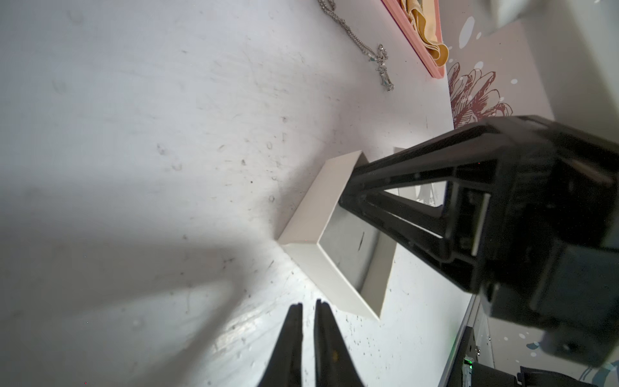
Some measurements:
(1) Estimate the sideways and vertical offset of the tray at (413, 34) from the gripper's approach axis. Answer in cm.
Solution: 15.4 centimeters right and 13.3 centimeters up
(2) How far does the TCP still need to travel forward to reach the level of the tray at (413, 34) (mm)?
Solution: 316 millimeters
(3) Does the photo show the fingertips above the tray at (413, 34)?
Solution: no
